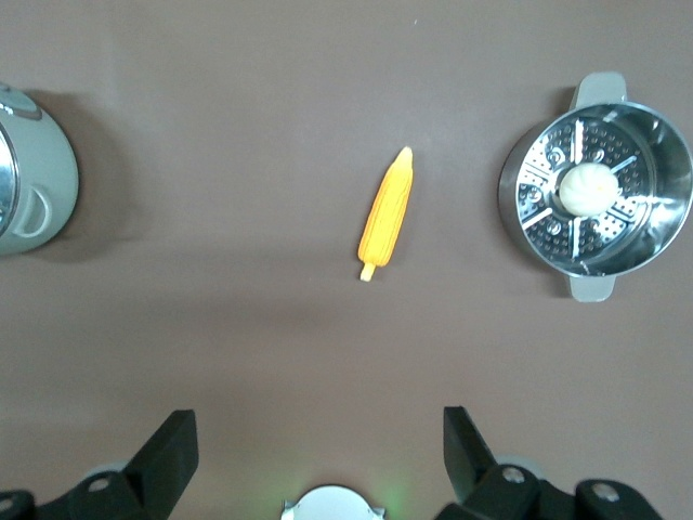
Query: Could you estimate how far the spot at (607, 332) is from the camera (inches)? Use a full sentence.
Result: Relative to the camera, the spot at (607, 332) sits at a depth of 26.5 inches.
Query: Could you estimate how far the spot at (157, 221) is from the camera (inches)? Use a full sentence.
Result: Relative to the camera, the spot at (157, 221) sits at a depth of 26.3 inches.
Query: Could you estimate how far the spot at (361, 289) is from the camera (inches)? Use a full sentence.
Result: Relative to the camera, the spot at (361, 289) sits at a depth of 26.6 inches.
Query: Could you estimate how far the spot at (120, 34) is from the camera (inches)? Use a full sentence.
Result: Relative to the camera, the spot at (120, 34) sits at a depth of 24.4 inches.
Query: Could you estimate how far the spot at (485, 412) is from the camera (inches)? Use a full sentence.
Result: Relative to the camera, the spot at (485, 412) sits at a depth of 27.7 inches.
Query: Could you estimate how far the spot at (523, 349) is from the camera (inches)? Use a full sentence.
Result: Relative to the camera, the spot at (523, 349) sits at a depth of 26.9 inches.
Query: Depth of the spot at (565, 371) from the viewer (inches)? Use a full sentence.
Result: The spot at (565, 371) appears at a camera distance of 27.0 inches.
